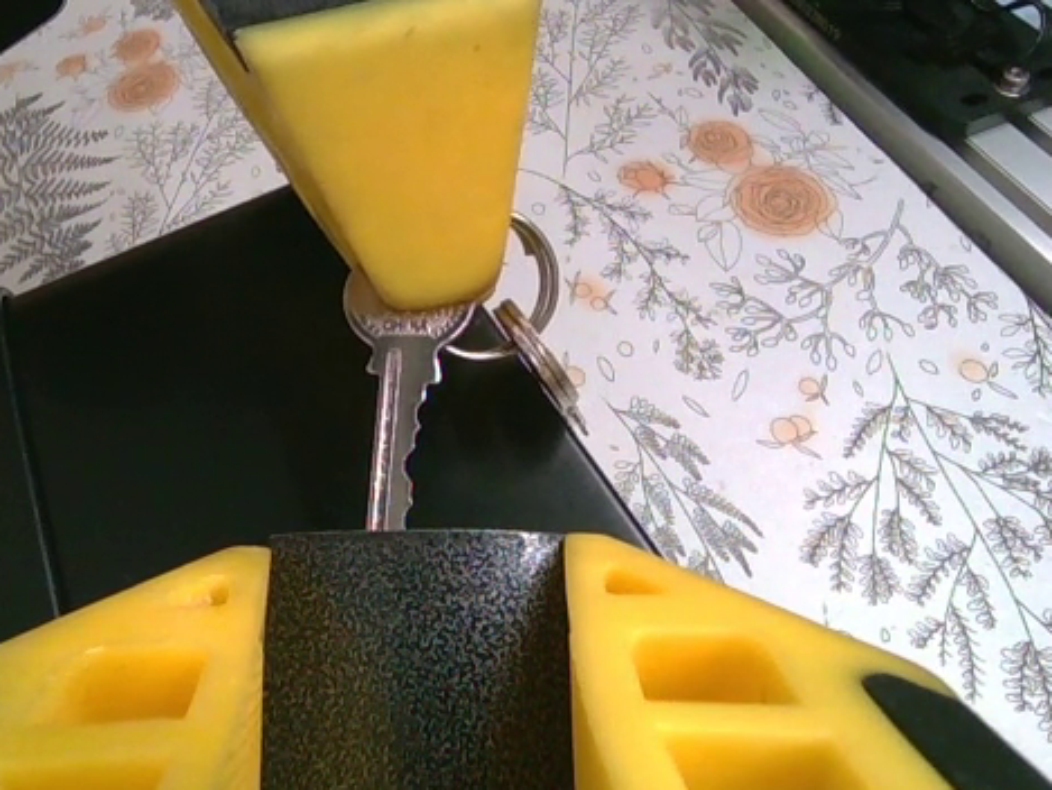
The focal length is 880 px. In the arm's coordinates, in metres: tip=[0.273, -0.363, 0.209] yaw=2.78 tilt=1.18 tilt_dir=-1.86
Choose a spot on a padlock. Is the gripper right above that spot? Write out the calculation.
Padlock: at (422, 658)
Spot straight below the gripper: (412, 586)
Gap right in the picture ~ 0.003 m
Gap up in the picture ~ -0.010 m
Picture right, in the arm's axes = (cos(yaw), sin(yaw)) = (cos(2.78), sin(2.78)) = (-0.935, 0.354)
Picture up, in the arm's axes = (-sin(yaw), cos(yaw)) = (-0.354, -0.935)
Move = gap right * picture right + gap up * picture up = 0.003 * (-0.935, 0.354) + (-0.010) * (-0.354, -0.935) = (0.001, 0.010) m
New position = tip + move = (0.273, -0.363) + (0.001, 0.010) = (0.274, -0.353) m
Distance to move = sqrt(0.001**2 + 0.010**2) = 0.010 m
Lined up (within 0.02 m)? 0.010 < 0.02, so yes
